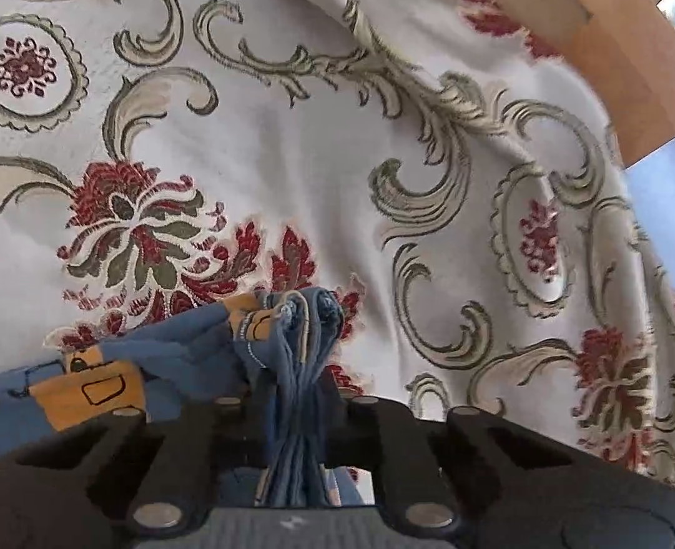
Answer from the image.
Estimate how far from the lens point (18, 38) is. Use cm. 18.3 centimetres
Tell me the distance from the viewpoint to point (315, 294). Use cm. 15.1 centimetres
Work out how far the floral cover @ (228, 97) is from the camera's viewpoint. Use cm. 23.1 centimetres
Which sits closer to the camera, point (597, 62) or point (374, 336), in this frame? point (374, 336)
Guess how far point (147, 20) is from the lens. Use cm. 21.8 centimetres
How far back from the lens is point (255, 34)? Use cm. 23.0 centimetres
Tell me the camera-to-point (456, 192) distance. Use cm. 23.4 centimetres
